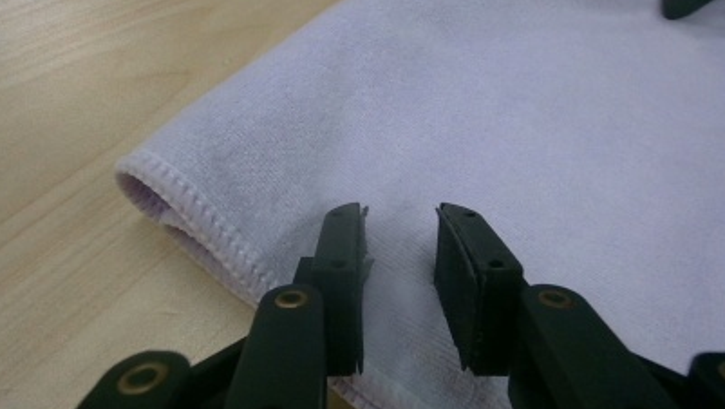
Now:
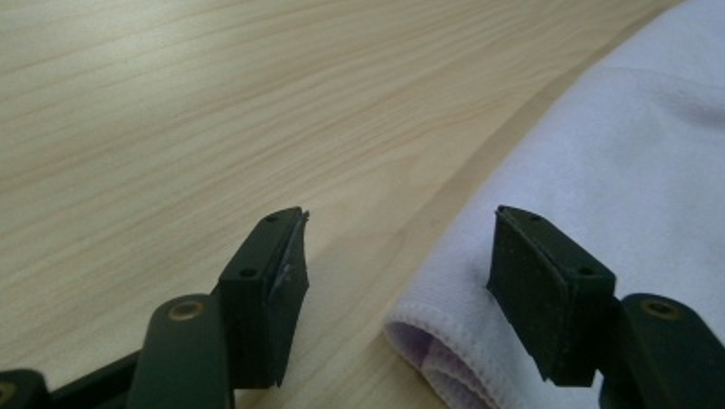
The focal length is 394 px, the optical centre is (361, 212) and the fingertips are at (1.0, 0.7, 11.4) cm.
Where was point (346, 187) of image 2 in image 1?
[126, 35]
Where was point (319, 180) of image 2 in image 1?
[93, 30]
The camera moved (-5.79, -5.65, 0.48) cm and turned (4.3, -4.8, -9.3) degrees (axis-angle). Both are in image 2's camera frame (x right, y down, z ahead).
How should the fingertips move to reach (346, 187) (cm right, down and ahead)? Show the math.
Match in image 1: (126, 35)
Lens distortion: small
With the camera's turn undone = (126, 35) rotated by (-4.3, 4.8, 9.3) degrees = (202, 46)
Shift in x = 202 - 346 = -144 px
Pixels from centre = 202 - 361 = -159 px
Depth = (focal length * move right - pixels from centre * move ahead) / shift = (394 * (-5.79) - (-159) * 0.48) / (-144) = (-2281.26 - (-76.32)) / (-144) = -2204.94 / (-144) = 15.3 cm
Right of the camera = (x - centre x) * depth / focal length = (346 - 361) * 15.3 / 394 = -0.6 cm
Down from the camera = (y - centre y) * depth / focal length = (187 - 212) * 15.3 / 394 = -1.0 cm
Offset = (right, down, depth) - fingertips = (-0.6, -1.0, 15.3) - (1.0, 0.7, 11.4) = (-1.6, -1.7, 3.9) cm
Is that point where the fingertips would close? no
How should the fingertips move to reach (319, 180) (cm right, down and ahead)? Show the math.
Match in image 1: (93, 30)
Lens distortion: small
With the camera's turn undone = (93, 30) rotated by (-4.3, 4.8, 9.3) degrees = (174, 38)
Shift in x = 174 - 319 = -145 px
Pixels from centre = 174 - 361 = -187 px
Depth = (focal length * move right - pixels from centre * move ahead) / shift = (394 * (-5.79) - (-187) * 0.48) / (-145) = (-2281.26 - (-89.76)) / (-145) = -2191.5 / (-145) = 15.1 cm
Right of the camera = (x - centre x) * depth / focal length = (319 - 361) * 15.1 / 394 = -1.6 cm
Down from the camera = (y - centre y) * depth / focal length = (180 - 212) * 15.1 / 394 = -1.2 cm
Offset = (right, down, depth) - fingertips = (-1.6, -1.2, 15.1) - (1.0, 0.7, 11.4) = (-2.6, -1.9, 3.7) cm
Is that point where the fingertips would close? no
